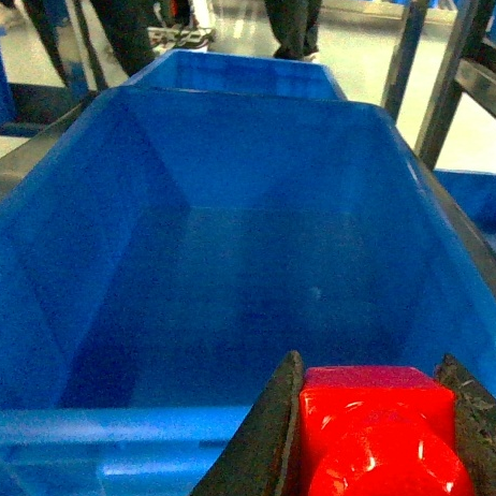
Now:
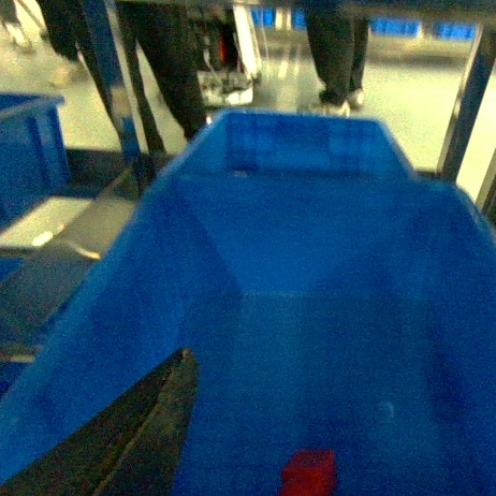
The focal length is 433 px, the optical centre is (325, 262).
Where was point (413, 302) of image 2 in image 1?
[345, 215]
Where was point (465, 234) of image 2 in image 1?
[382, 143]
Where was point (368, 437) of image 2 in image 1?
[297, 311]
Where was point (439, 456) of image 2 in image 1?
[356, 324]
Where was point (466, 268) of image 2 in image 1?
[382, 171]
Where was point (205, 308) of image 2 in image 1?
[154, 216]
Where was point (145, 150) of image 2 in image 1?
[94, 89]
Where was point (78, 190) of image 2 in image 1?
[22, 128]
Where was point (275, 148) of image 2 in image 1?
[224, 89]
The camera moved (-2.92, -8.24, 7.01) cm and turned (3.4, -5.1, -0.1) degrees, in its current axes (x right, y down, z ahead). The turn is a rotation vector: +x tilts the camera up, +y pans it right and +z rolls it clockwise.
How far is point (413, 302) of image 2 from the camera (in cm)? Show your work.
Match in image 1: (345, 215)
Lens distortion: small
Corrected for the turn = (345, 215) rotated by (-3.4, 5.1, 0.1) degrees = (384, 241)
Disparity in y = 241 - 302 = -61 px
Pixels from centre = 241 - 262 = -21 px
Depth = (focal length · move down - pixels from centre · move ahead) / disparity = (433 · (-8.24) - (-21) · 7.01) / (-61) = (-3567.92 - (-147.21)) / (-61) = -3420.71 / (-61) = 56.1 cm
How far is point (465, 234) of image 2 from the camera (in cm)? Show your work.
Match in image 1: (382, 143)
Lens distortion: small
Corrected for the turn = (382, 143) rotated by (-3.4, 5.1, 0.1) degrees = (421, 169)
Disparity in y = 169 - 234 = -65 px
Pixels from centre = 169 - 262 = -93 px
Depth = (focal length · move down - pixels from centre · move ahead) / disparity = (433 · (-8.24) - (-93) · 7.01) / (-65) = (-3567.92 - (-651.93)) / (-65) = -2915.99 / (-65) = 44.9 cm
